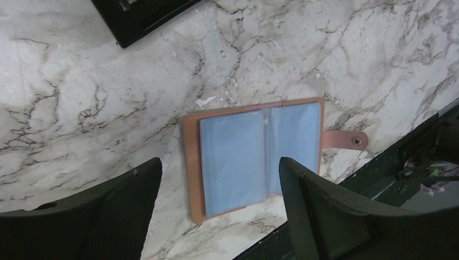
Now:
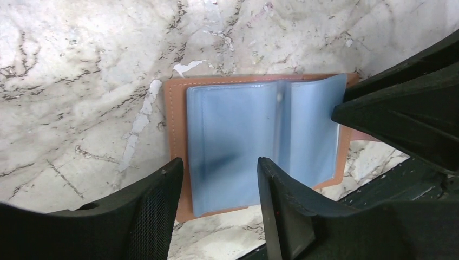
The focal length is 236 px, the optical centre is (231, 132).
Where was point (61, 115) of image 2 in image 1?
[118, 141]
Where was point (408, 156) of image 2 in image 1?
[372, 157]
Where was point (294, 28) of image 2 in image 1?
[278, 68]
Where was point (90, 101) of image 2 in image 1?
[138, 130]
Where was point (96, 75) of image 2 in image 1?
[143, 111]
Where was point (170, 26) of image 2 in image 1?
[193, 74]
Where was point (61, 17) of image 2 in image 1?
[123, 73]
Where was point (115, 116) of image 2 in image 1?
[154, 140]
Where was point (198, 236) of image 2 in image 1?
[214, 232]
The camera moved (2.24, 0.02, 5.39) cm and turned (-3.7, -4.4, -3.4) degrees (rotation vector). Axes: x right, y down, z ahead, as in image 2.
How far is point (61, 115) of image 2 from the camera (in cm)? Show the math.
Same point in image 1: (118, 141)
Lens distortion: small
With the camera's turn undone = (118, 141) rotated by (3.7, 4.4, 3.4) degrees = (140, 120)
Parallax in x = 140 − 61 = 79 px
Pixels from centre = 140 − 231 = -91 px
Depth = (focal length × move right − pixels from centre × move ahead) / parallax = (236 × 2.24 − (-91) × 5.39) / 79 = (528.64 − (-490.49)) / 79 = 1019.13 / 79 = 12.9 cm
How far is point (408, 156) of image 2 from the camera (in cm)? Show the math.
Same point in image 1: (372, 157)
Lens distortion: small
With the camera's turn undone = (372, 157) rotated by (3.7, 4.4, 3.4) degrees = (395, 152)
Parallax in x = 395 − 408 = -13 px
Pixels from centre = 395 − 231 = 164 px
Depth = (focal length × move right − pixels from centre × move ahead) / parallax = (236 × 2.24 − 164 × 5.39) / (-13) = (528.64 − 883.96) / (-13) = -355.32 / (-13) = 27.3 cm
